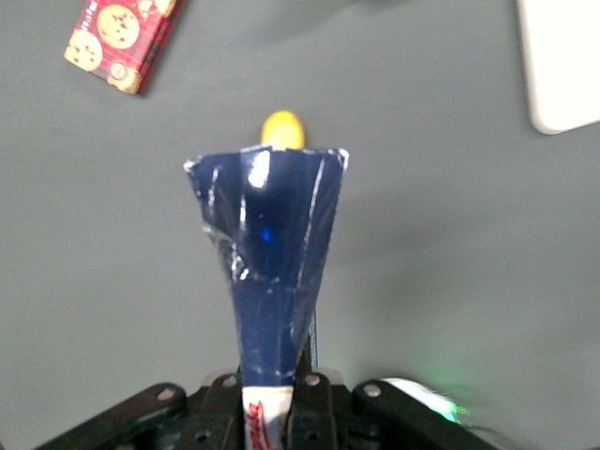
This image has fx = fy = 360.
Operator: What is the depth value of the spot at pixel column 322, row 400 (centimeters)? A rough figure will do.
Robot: I'd say 10 centimeters.
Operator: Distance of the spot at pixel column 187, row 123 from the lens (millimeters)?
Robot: Roughly 511 millimeters.
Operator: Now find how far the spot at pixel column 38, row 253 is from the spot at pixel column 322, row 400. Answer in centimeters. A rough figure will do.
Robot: I get 63 centimeters.
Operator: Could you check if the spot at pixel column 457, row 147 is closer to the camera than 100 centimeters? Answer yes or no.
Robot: yes
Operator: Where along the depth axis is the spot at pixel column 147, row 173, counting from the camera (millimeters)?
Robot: About 535 millimeters from the camera.
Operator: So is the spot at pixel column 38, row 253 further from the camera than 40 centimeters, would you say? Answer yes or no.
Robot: yes
